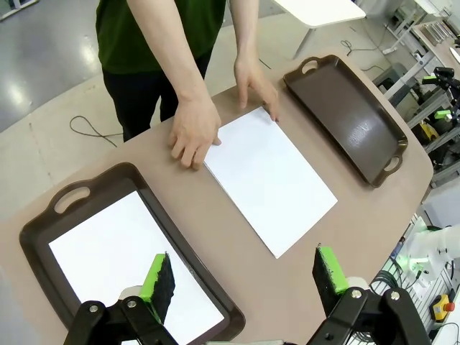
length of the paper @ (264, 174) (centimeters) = 29.9
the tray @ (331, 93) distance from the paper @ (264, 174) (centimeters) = 36.1
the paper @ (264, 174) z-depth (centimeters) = 56.4
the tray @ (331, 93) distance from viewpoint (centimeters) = 70.5
